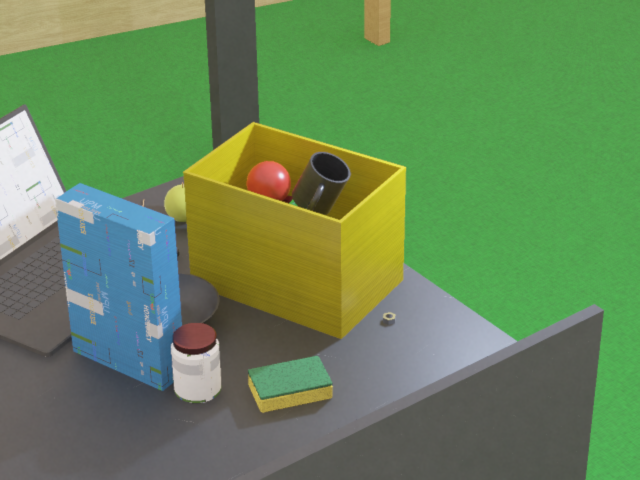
> In this picture, how far from the camera is the jar at column 196, row 363? Give it in meters. Digits only.
2.26
> In this picture, how far from the camera is the sponge at column 290, row 384? Give it in meters. Digits only.
2.30
> In this picture, how far from the camera is the mug at column 321, row 183? Give it in meters. Digits only.
2.42
> In this picture, how far from the camera is the box at column 120, row 283? Give it in meters. Digits only.
2.27
> In this picture, how far from the camera is the spot at column 323, row 387? Give it in meters. Digits only.
2.30
> In this picture, how far from the camera is the spot at column 563, row 137? Give it in meters. Digits only.
4.28
> Which of these is closer to the viewer: the spot at column 293, row 279 or the spot at column 632, row 211?
spot at column 293, row 279
> Estimate how far the box at column 120, row 283 lies from the sponge at column 290, row 384 in the physical scene. Give it in meters. Digits only.
0.30
